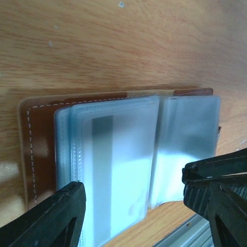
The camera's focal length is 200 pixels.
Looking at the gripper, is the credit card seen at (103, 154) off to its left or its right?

Left.

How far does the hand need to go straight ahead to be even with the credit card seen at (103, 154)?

2.0 cm.

